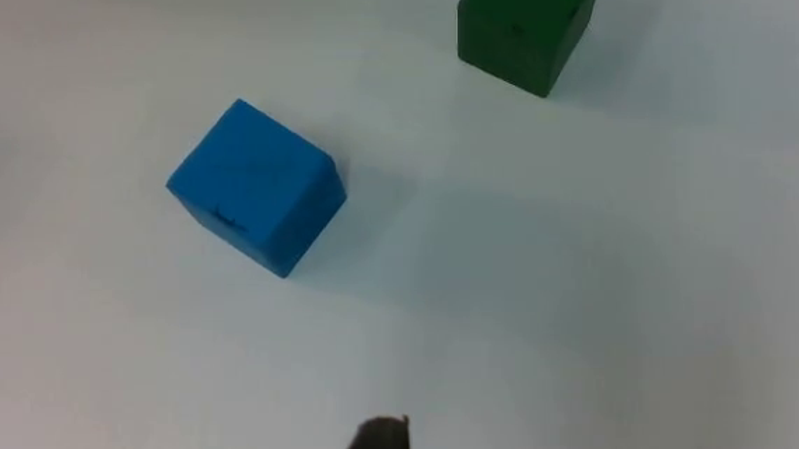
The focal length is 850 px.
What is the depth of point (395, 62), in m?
0.413
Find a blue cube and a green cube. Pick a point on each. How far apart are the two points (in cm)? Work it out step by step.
Blue cube: pixel (256, 185), depth ≈ 34.5 cm
Green cube: pixel (528, 7), depth ≈ 36.5 cm
Difference across the image ≈ 13.6 cm
Depth difference = 36.5 − 34.5 = 2.0 cm
Straight-line distance = √(difference across the image² + depth difference²) = √(13.6² + 2.0²) = 13.7 cm
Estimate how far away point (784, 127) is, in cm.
39.6
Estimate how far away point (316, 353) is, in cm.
36.9
